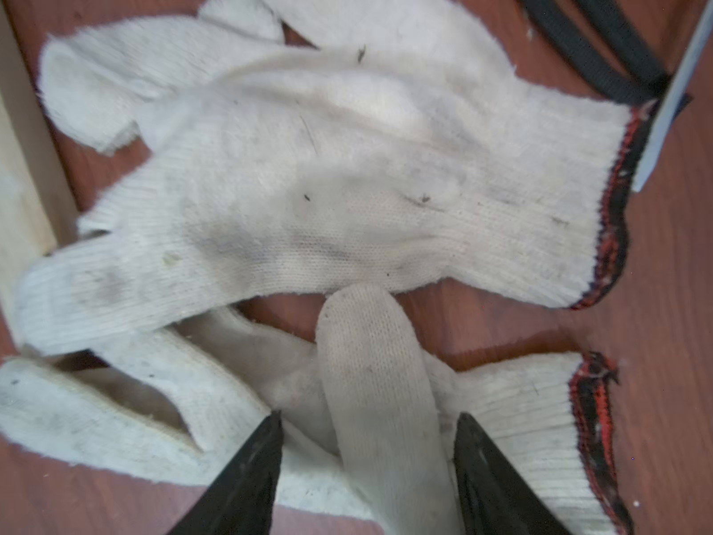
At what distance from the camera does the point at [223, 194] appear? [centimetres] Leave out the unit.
9.2

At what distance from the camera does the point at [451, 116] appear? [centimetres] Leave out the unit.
9.7

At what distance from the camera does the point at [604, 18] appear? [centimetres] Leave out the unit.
9.5

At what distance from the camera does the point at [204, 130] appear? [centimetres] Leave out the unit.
9.3

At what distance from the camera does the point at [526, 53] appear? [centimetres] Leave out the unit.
10.1

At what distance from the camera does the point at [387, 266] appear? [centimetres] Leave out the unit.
10.2

